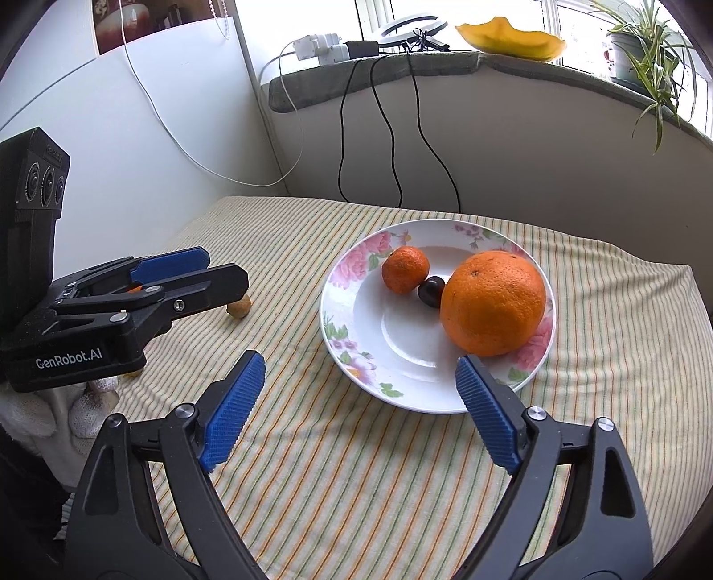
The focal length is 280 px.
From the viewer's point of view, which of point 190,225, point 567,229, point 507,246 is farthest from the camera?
point 190,225

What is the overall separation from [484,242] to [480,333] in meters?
0.11

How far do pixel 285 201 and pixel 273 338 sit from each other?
0.816 ft

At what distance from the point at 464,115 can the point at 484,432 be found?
417 mm

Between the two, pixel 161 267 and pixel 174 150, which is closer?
pixel 161 267

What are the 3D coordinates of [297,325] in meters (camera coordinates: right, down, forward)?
(-0.053, 0.039, 0.234)

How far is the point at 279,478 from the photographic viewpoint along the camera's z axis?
0.14 m

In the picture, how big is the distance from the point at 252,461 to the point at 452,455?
0.436ft

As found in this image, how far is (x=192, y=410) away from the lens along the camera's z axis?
0.219 ft

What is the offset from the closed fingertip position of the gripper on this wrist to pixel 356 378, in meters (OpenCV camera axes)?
(-0.002, 0.021, 0.026)

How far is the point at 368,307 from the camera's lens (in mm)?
219

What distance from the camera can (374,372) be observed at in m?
0.17

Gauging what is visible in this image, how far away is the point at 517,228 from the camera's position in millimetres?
268

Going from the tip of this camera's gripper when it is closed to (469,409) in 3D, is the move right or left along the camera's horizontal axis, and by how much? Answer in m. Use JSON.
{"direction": "right", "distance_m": 0.043}

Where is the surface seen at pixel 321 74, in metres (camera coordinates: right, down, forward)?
(-0.065, -0.371, 0.388)

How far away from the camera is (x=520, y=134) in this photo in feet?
1.04

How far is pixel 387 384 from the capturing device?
15.6 cm

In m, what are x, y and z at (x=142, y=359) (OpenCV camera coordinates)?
(-0.073, 0.026, 0.068)

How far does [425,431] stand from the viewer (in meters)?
0.15

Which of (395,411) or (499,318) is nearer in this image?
(499,318)

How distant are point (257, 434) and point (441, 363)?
0.14 metres

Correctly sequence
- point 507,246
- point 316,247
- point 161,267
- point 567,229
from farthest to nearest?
point 567,229
point 316,247
point 507,246
point 161,267

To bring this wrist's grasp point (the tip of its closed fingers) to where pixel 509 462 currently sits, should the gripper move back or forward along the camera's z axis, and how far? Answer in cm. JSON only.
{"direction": "back", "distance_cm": 7.3}

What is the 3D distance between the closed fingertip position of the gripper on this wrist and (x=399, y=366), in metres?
0.06

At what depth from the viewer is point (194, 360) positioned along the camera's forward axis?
21.9 cm

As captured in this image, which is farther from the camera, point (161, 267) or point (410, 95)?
point (410, 95)

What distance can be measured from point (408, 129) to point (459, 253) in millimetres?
270
